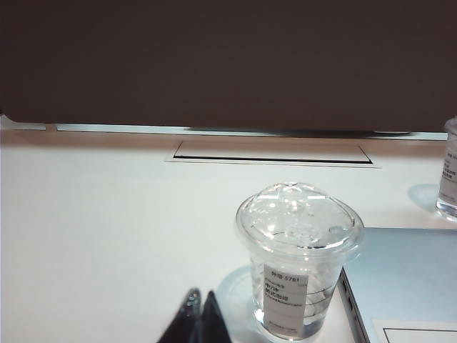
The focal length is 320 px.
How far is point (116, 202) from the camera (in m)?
0.482
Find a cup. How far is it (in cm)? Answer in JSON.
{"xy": [298, 261], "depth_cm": 20.8}
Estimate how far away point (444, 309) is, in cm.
28.2
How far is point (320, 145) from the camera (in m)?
0.704
